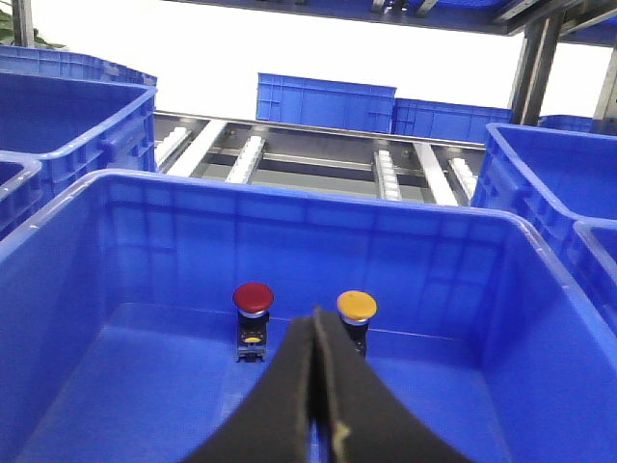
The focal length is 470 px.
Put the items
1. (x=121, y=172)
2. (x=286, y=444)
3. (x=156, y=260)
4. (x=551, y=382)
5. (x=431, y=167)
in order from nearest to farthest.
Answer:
(x=286, y=444), (x=551, y=382), (x=121, y=172), (x=156, y=260), (x=431, y=167)

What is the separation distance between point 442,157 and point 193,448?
798mm

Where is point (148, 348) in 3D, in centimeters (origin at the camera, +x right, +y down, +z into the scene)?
(-16.0, 12.4, 46.5)

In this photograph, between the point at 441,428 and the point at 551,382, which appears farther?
the point at 441,428

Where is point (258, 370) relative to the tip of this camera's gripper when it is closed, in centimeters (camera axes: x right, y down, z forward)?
(-5.2, 11.1, 33.6)

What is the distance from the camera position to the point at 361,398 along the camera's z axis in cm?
7.7

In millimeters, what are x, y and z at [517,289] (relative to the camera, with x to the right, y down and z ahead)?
(180, 60, 418)

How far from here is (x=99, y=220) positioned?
451mm

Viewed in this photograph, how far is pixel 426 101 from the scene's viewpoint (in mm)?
1464

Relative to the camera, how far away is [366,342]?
0.496m

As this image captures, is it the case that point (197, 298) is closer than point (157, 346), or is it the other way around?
point (157, 346)

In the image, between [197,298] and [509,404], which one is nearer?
[509,404]

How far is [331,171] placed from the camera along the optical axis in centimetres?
103.6

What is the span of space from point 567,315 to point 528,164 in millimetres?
420

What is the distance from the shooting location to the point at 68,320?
0.417 metres

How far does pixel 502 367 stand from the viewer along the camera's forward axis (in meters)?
0.428

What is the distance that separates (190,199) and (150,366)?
161mm

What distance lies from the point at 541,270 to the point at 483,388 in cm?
14.1

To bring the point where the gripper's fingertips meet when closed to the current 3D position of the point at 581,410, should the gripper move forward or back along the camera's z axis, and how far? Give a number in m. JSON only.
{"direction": "forward", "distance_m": 0.194}

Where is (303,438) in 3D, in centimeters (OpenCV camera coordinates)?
(-0.1, 3.1, 6.8)

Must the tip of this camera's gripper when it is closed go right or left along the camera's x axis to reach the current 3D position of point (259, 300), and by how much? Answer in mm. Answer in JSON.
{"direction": "left", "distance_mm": 49}

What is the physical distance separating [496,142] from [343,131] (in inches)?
16.70

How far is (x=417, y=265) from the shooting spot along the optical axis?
18.57 inches

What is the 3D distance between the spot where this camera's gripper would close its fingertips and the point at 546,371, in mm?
309

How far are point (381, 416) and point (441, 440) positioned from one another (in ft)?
0.033

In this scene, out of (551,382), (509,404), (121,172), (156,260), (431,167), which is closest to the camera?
(551,382)

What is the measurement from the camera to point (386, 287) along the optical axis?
0.487m
